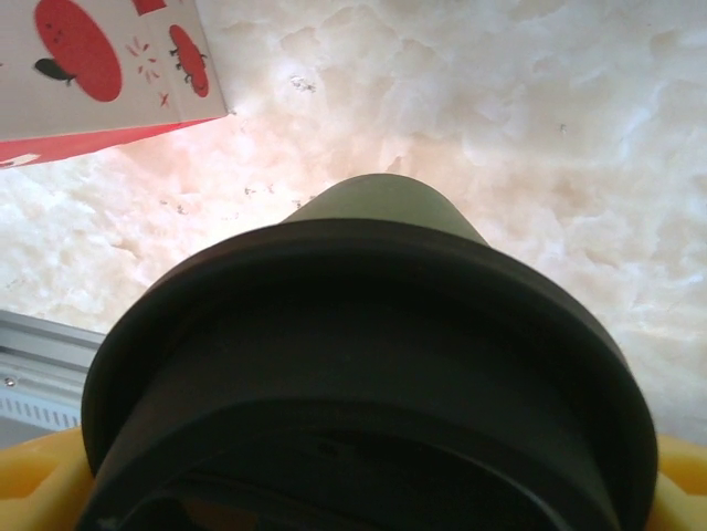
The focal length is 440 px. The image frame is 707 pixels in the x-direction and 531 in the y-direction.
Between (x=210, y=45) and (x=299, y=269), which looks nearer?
(x=299, y=269)

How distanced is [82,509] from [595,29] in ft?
0.907

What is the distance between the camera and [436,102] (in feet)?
0.814

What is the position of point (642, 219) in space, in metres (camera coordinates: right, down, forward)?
(0.166, -0.029, 0.247)

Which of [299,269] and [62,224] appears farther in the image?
[62,224]

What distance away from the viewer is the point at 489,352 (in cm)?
6.1

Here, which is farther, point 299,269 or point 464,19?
point 464,19

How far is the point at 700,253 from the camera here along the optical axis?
0.809ft

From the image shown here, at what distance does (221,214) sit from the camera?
11.96 inches

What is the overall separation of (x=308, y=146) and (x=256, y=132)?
3.5 cm

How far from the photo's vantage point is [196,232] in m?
0.313

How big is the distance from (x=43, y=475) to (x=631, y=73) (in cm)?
28.2

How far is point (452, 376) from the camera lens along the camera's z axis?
5.5cm

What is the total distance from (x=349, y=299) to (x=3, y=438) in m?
0.572

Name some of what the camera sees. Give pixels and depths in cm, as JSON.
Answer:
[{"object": "lidded cup", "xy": [365, 365], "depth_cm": 5.3}]

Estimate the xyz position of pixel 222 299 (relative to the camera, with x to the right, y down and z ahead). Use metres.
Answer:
(-0.020, 0.004, 0.067)

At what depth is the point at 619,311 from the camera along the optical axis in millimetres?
269

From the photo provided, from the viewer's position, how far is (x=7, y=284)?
37.3 centimetres
